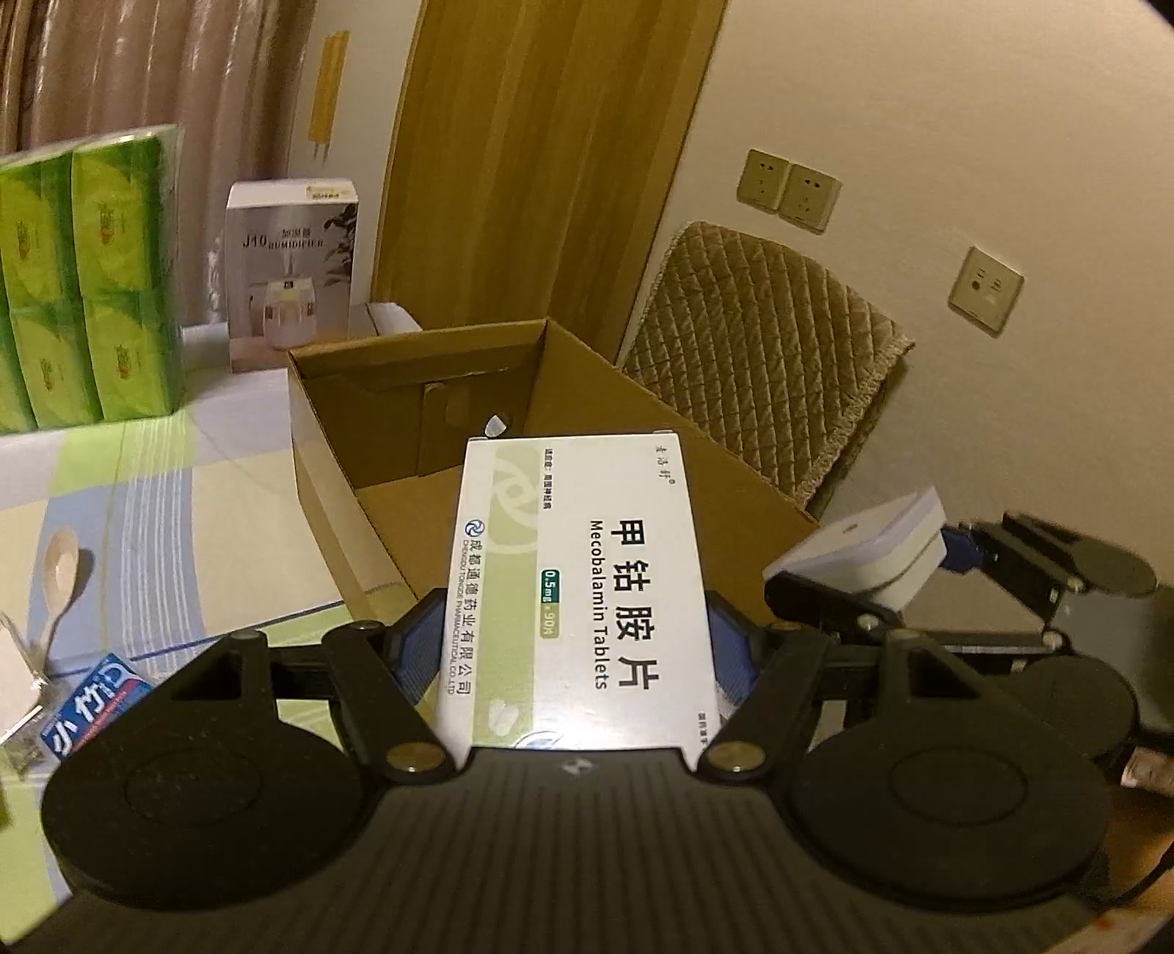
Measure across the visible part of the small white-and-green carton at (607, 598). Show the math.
Actual span ~ 6.6 cm
Edges: (448, 596), (704, 600)
Span in pixels = sqrt((704 - 448)**2 + (600 - 596)**2) = 256 px
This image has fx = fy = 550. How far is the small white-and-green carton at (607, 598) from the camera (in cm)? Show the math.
Depth = focal length * actual span / span in pixels = 550 * 6.6 / 256 = 14.2 cm
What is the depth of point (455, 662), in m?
0.125
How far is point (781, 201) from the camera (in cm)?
72.5
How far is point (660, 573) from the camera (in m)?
0.142
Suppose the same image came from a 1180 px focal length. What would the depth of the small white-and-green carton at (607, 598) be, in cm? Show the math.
Depth = focal length * actual span / span in pixels = 1180 * 6.6 / 256 = 30.4 cm
